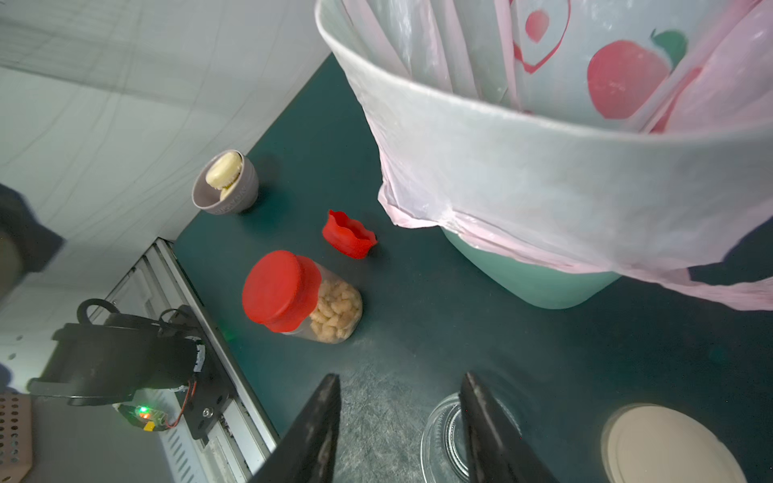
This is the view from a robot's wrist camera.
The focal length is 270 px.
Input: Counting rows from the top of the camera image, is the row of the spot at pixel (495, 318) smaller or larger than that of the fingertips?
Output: The row number is smaller for the spot at pixel (495, 318).
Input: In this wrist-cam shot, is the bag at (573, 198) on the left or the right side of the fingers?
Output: I'm going with right.
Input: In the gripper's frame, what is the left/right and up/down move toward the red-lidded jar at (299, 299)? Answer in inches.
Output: Shift 3.6in left and 2.8in down.
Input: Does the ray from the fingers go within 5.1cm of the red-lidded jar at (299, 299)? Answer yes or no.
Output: No.
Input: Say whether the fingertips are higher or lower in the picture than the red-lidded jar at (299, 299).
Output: In the picture, the fingertips appear lower than the red-lidded jar at (299, 299).
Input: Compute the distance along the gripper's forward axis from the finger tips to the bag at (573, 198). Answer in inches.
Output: 0.9in more.
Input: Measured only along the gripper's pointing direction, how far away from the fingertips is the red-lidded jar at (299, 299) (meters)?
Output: Close to 0.134m.
